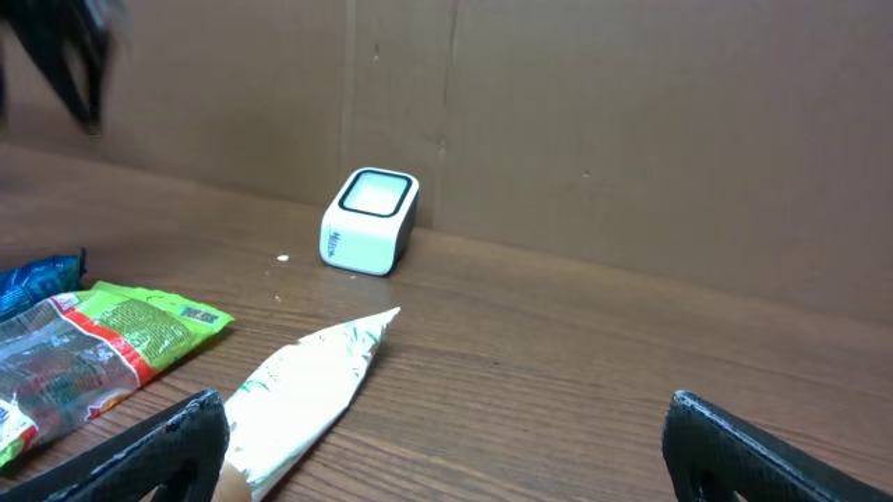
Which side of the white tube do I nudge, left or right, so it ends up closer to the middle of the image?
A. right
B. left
B

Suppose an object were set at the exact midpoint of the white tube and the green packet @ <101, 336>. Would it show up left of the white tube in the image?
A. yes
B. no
A

